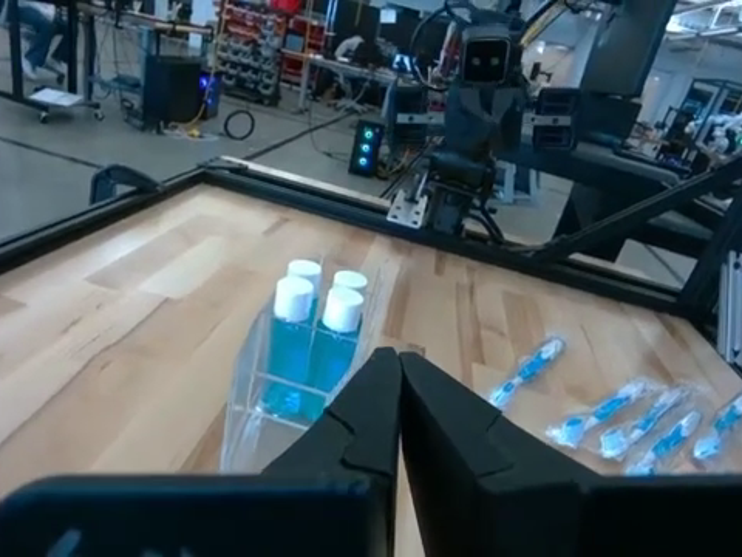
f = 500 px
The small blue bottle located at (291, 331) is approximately 2.4 cm in width.
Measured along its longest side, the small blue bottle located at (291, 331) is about 8.7 cm.
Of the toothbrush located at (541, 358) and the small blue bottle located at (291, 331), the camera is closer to the small blue bottle.
